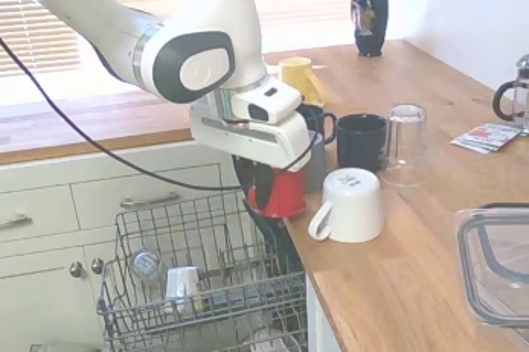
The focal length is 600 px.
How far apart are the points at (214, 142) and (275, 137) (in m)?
0.124
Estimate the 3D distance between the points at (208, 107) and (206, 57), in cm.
16.0
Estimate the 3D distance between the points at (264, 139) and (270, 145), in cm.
1.2
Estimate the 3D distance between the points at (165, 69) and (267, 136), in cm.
18.6
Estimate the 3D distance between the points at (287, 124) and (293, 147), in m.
0.032
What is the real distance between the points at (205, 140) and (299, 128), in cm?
17.5
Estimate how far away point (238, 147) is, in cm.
86.3
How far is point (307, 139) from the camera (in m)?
0.815
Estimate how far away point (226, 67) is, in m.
0.737
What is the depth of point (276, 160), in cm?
82.6
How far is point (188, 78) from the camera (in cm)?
70.7
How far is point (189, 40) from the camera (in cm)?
70.0
